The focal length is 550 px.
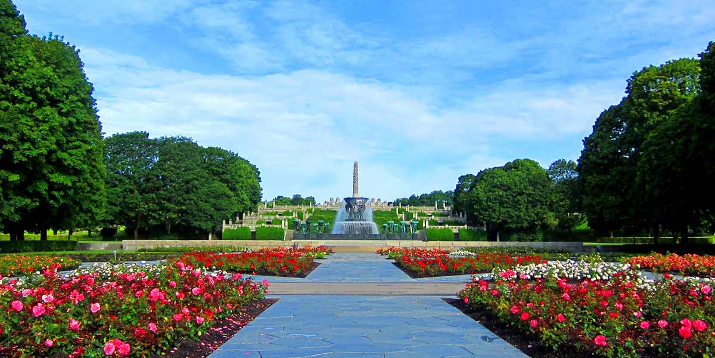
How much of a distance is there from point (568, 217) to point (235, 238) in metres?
38.9

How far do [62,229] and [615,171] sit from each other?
1419 inches

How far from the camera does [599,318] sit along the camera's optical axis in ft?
24.8

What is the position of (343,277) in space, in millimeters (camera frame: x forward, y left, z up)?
(17188, 437, -3061)

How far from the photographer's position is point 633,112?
35188mm

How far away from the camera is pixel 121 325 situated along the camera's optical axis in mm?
6734

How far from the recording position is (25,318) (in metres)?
6.59

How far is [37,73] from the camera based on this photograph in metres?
26.2

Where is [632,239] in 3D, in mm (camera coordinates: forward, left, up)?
(62781, -31366, -6898)

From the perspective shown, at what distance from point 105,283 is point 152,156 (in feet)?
151

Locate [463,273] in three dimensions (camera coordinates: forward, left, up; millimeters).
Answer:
(18422, -3540, -3161)

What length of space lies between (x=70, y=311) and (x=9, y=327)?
0.77m

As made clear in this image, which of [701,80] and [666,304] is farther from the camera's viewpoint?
[701,80]

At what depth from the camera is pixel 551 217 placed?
56.5m

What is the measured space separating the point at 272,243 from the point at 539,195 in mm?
29766

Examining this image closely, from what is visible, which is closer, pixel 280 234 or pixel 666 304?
pixel 666 304

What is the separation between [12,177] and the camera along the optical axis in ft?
79.8

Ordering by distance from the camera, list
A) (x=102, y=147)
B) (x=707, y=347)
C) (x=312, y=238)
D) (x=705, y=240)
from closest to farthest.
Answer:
1. (x=707, y=347)
2. (x=102, y=147)
3. (x=312, y=238)
4. (x=705, y=240)

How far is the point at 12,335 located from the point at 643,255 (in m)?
29.3

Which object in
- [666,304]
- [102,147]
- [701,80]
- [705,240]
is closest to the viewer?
[666,304]

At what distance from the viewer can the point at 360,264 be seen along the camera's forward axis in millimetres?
23125

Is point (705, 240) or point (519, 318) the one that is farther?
point (705, 240)

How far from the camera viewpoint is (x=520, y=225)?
5541 centimetres
